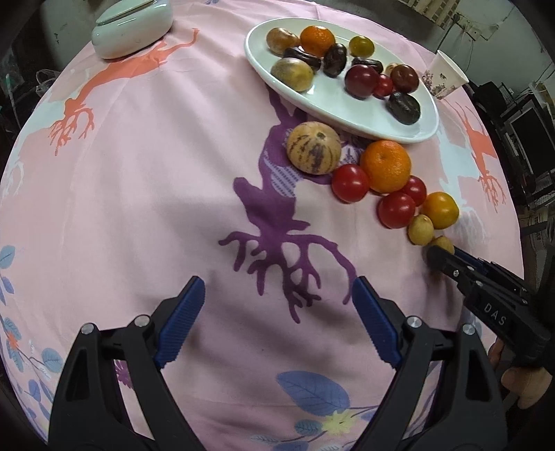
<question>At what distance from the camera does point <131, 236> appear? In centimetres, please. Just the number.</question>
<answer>13.0</answer>
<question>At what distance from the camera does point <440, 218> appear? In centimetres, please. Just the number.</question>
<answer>15.5</answer>
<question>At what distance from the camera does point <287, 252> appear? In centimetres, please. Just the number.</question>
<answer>14.7</answer>
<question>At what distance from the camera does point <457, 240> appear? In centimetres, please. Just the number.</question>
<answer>18.1</answer>
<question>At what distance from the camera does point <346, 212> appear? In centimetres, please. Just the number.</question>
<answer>16.3</answer>
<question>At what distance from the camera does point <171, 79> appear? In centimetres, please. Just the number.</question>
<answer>17.2</answer>
